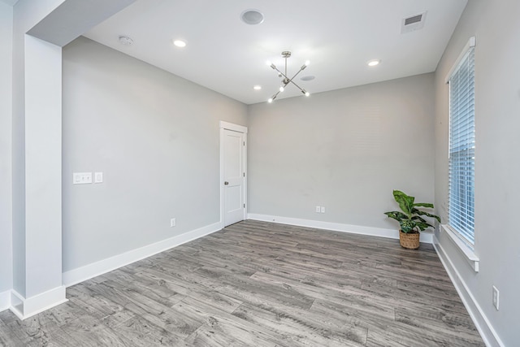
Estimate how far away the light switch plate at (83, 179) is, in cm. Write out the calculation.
Edge pixels: (72, 178), (92, 178)
Real span ≈ 22.8 cm
Span in pixels = 92 − 72 = 20 px
Focal length ≈ 230 px
Distance = focal length × real span ÷ span in pixels = 230 × 22.8 ÷ 20 = 262.2 cm
